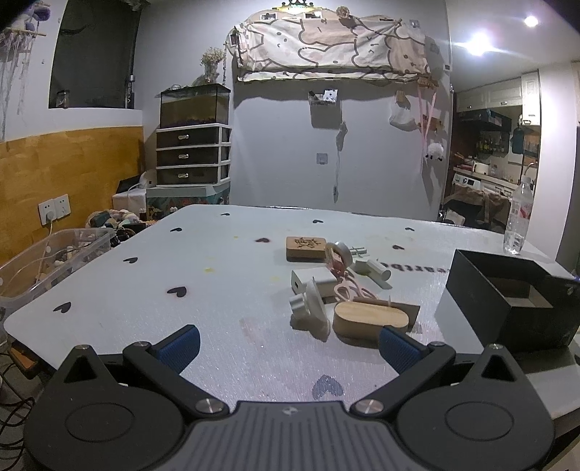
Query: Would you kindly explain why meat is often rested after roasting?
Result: Resting lets the juices settle back through the meat, so less is lost when it is carved.
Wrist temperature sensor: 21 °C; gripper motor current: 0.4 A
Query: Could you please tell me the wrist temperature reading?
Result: It is 21 °C.
Query: How far off is the rounded oval wooden block at column 368, row 319 from the spot at column 291, row 179? (in cm)
Result: 116.0
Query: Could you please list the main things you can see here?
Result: I can see a white table with dark markings, wooden blocks, a white block, some pale grey pieces, a pink strand, an open black box and a stack of drawers in the background.
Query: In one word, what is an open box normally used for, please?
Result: Storage
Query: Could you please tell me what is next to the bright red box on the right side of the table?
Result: The box on the right side of the table is actually black, not bright red.
